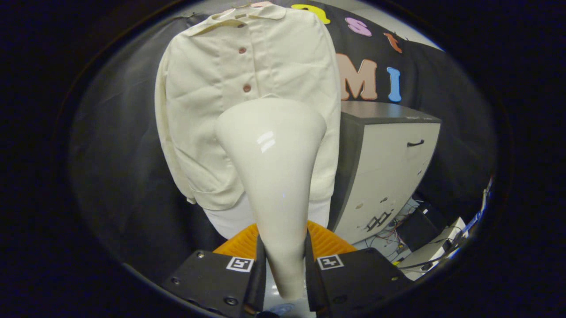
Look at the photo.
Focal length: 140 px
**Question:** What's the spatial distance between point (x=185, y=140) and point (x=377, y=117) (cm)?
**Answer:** Roughly 40.3 centimeters.

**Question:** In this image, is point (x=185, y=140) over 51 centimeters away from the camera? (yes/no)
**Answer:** No.

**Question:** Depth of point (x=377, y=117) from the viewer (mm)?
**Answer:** Roughly 246 millimeters.

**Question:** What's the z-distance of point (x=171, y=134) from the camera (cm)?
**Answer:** Roughly 23.0 centimeters.

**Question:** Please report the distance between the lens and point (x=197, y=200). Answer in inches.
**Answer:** Roughly 12.1 inches.

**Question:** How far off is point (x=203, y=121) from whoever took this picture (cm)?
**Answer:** Roughly 23.0 centimeters.

